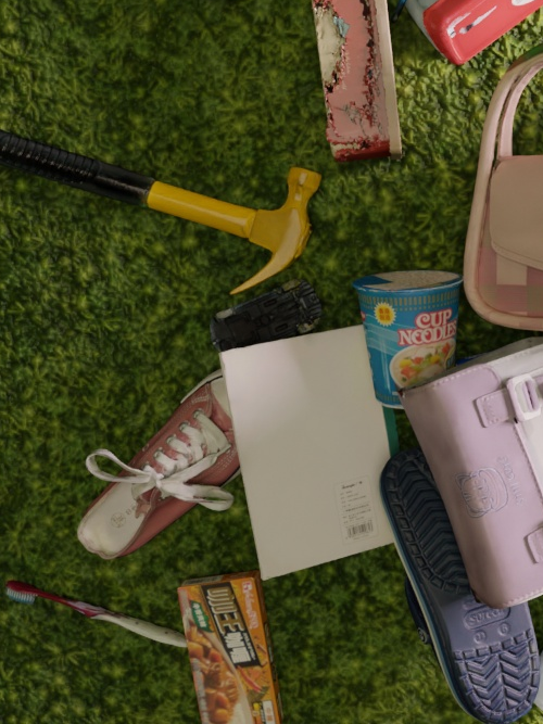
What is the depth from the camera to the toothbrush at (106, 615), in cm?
96.0
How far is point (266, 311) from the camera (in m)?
0.897
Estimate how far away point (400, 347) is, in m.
0.832
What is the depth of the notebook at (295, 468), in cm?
90.2
